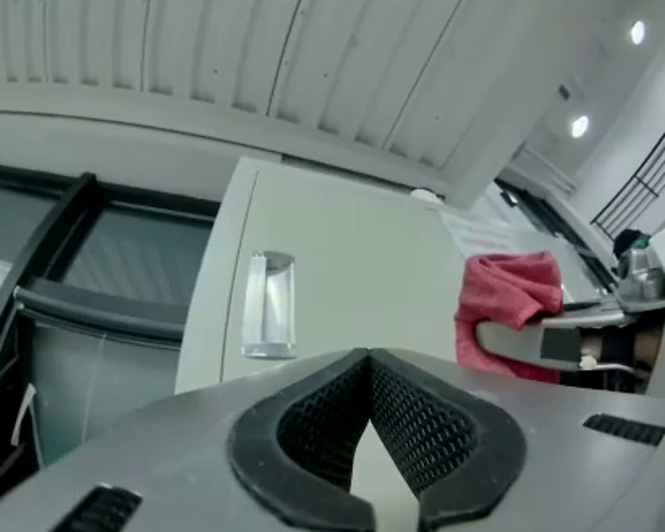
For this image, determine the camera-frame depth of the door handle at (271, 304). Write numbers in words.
Twenty-two centimetres.
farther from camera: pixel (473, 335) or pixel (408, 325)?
Pixel (408, 325).
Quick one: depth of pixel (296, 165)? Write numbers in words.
One hundred nineteen centimetres.
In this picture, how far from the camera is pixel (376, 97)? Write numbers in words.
One hundred thirteen centimetres.
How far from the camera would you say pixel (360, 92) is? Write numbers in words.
One hundred ten centimetres.
